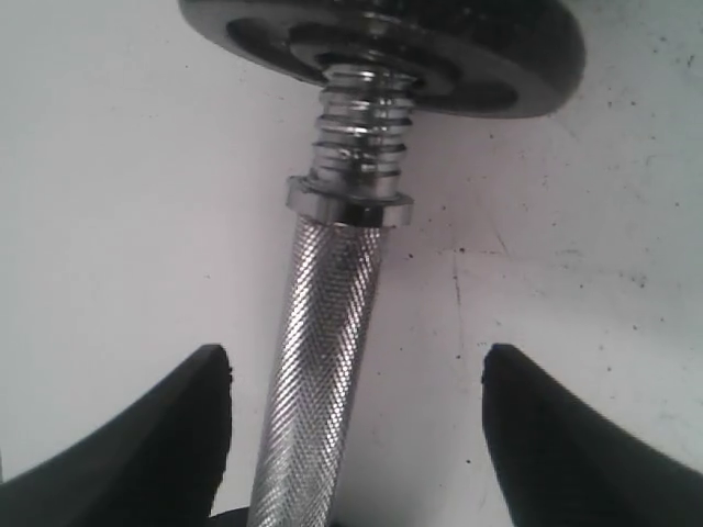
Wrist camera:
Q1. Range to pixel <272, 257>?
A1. 21.5 cm

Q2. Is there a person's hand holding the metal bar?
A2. No, no hand is holding the bar.

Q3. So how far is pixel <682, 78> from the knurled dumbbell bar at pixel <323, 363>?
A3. 11.3 cm

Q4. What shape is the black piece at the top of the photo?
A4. It is a round disc, like a thick wheel.

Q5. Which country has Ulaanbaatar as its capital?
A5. Ulaanbaatar is the capital of Mongolia.

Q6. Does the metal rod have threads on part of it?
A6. Yes, there are ridged screw threads on part of the rod.

